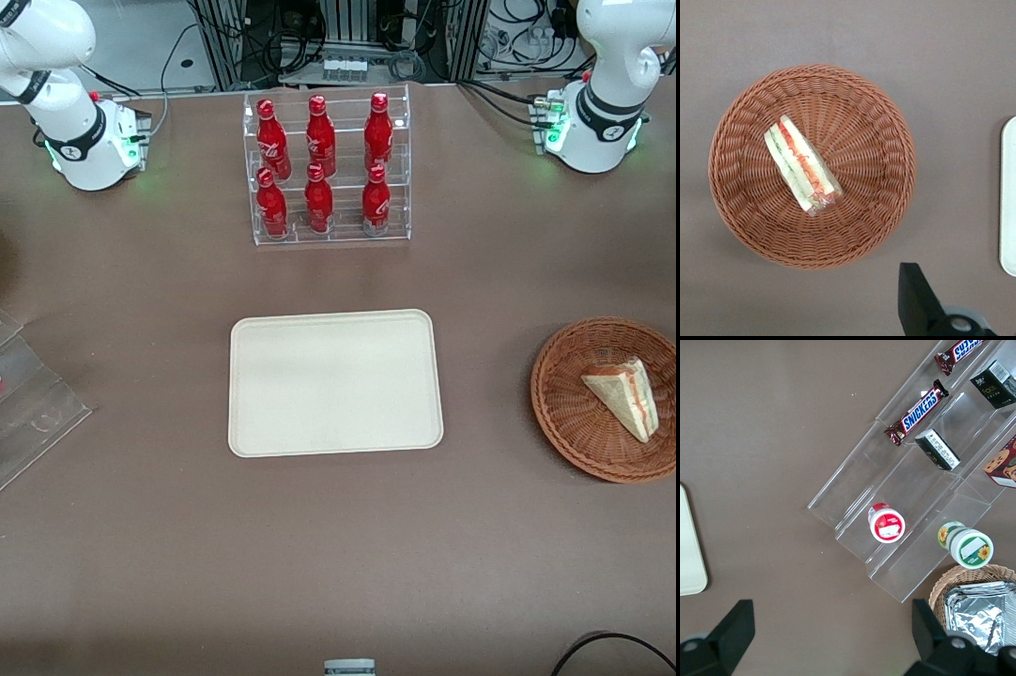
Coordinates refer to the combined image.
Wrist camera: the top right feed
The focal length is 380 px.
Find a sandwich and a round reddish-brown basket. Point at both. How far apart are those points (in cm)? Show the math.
Sandwich: at (801, 162), depth ≈ 49.6 cm
Round reddish-brown basket: at (738, 199), depth ≈ 56.5 cm
Difference in the image plane ≈ 11.4 cm
Depth difference = 56.5 - 49.6 = 6.9 cm
Straight-line distance = √(difference in the image plane² + depth difference²) = √(11.4² + 6.9²) = 13.3 cm
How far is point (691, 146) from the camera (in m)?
0.58
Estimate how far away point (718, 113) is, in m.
0.58
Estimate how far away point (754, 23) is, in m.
0.56
